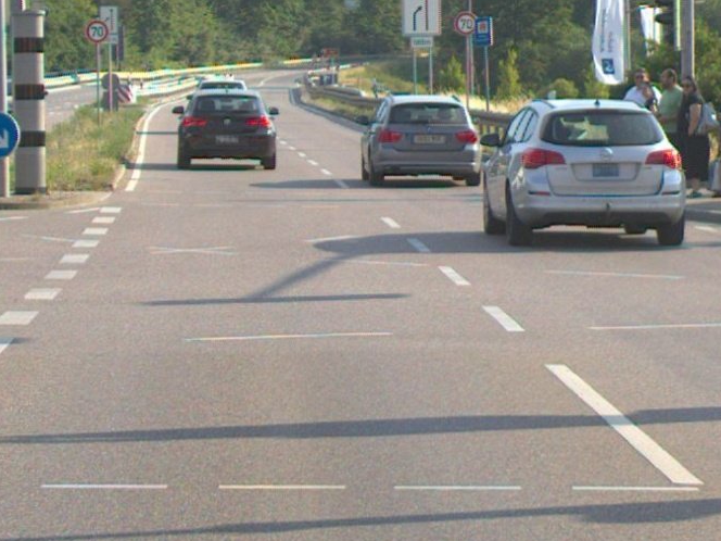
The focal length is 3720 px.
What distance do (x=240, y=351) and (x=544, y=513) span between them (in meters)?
8.52

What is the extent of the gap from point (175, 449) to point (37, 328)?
8.24m

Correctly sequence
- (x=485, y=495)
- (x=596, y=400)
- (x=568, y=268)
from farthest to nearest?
(x=568, y=268)
(x=596, y=400)
(x=485, y=495)

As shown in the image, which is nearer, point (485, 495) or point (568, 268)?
point (485, 495)

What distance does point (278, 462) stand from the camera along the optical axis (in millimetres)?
15818

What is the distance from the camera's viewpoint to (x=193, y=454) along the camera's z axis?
16234 millimetres

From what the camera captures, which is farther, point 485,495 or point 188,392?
point 188,392

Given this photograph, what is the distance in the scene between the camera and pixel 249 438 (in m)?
17.0

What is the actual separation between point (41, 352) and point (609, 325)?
4613 mm

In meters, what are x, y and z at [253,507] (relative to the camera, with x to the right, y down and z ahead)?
(-0.41, 0.90, 14.35)

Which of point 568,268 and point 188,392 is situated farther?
point 568,268

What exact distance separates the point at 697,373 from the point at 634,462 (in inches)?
197

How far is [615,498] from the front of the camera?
14662 millimetres

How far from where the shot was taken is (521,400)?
62.2 feet

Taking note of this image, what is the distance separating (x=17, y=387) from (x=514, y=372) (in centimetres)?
285

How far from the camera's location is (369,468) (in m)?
15.7

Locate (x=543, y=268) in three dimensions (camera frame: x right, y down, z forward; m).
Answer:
(1.59, -0.01, 32.22)

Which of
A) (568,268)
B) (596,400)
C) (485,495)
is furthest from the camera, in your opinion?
(568,268)

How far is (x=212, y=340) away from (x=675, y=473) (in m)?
8.38

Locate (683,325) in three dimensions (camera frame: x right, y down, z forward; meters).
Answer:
(2.18, 0.37, 25.18)

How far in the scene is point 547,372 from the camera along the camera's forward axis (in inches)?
826

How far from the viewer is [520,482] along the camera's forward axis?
15072 millimetres

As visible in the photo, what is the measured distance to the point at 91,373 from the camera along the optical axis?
20.5 meters
